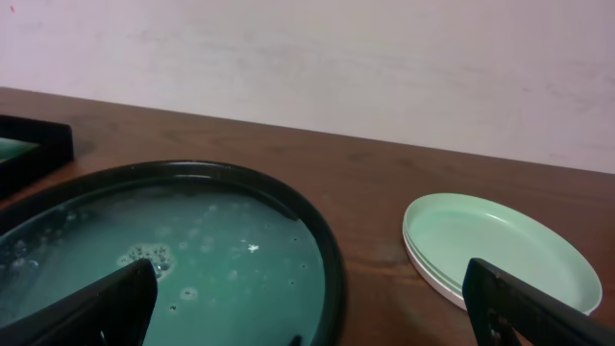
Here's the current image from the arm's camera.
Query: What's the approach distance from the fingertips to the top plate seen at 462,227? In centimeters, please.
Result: Still 25.3 cm.
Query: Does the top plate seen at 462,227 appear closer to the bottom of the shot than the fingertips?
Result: No.
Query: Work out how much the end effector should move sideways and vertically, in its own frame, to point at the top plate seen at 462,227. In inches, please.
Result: Move the gripper 7.7 in right and 6.0 in down.
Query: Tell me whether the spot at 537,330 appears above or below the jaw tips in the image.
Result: In the image, the spot at 537,330 is below the jaw tips.
